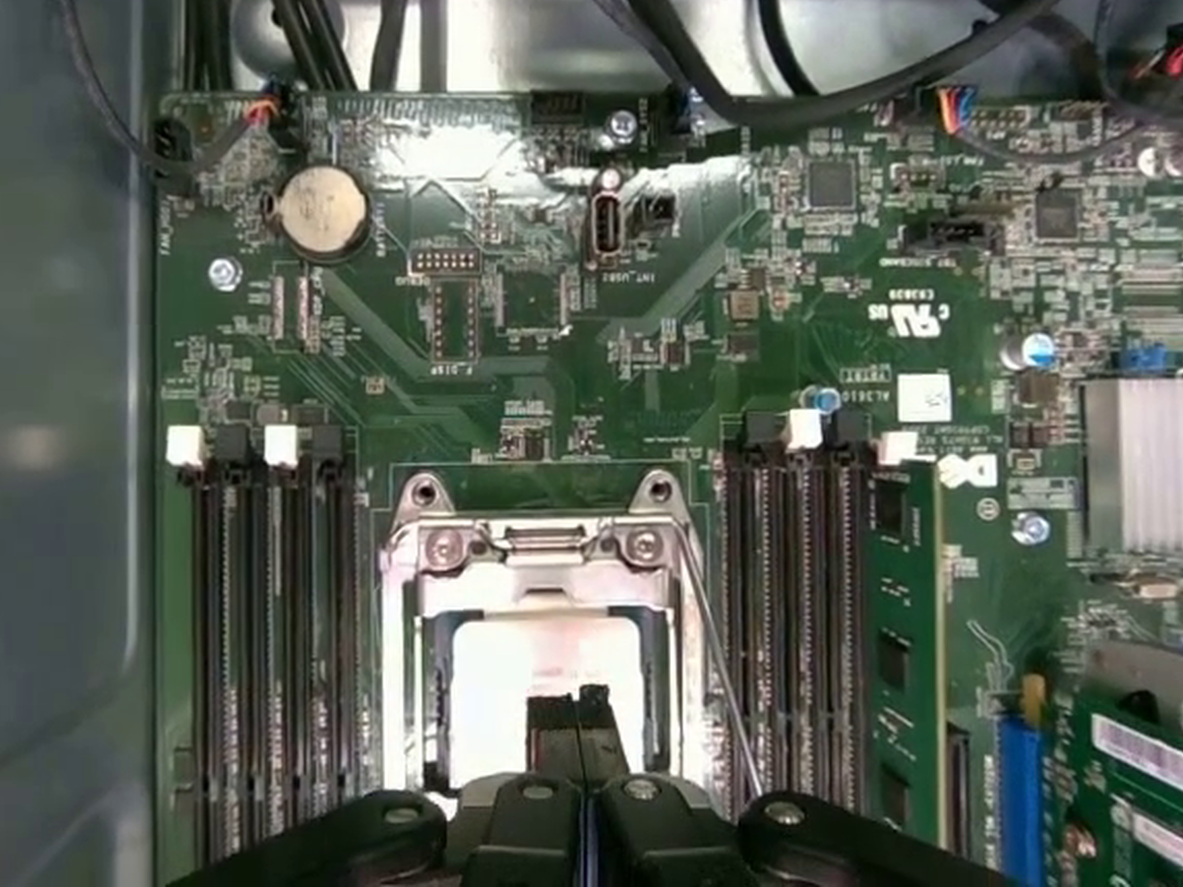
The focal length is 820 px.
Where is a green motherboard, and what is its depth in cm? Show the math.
Position in the image: (540, 298)
Edge pixels: (158, 488), (1084, 488)
Size in pixels = 1084 − 158 = 926 px
Physical size ≈ 22.4 cm
Distance from the camera = focal length × physical size / size in pixels = 820 × 22.4 / 926 = 19.8 cm
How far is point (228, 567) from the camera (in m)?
0.188
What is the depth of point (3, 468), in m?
0.134
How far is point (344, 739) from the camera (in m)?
0.189
